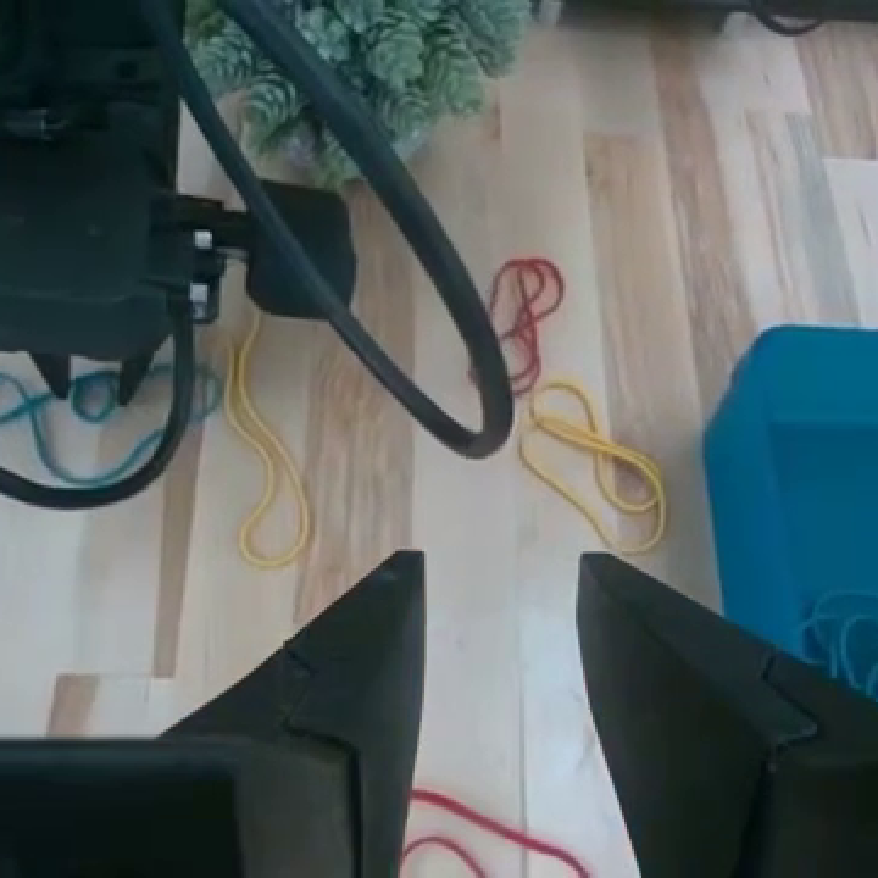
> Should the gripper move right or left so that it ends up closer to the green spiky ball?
Left
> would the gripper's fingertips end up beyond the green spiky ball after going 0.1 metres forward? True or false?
False
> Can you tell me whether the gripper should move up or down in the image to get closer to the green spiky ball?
Up
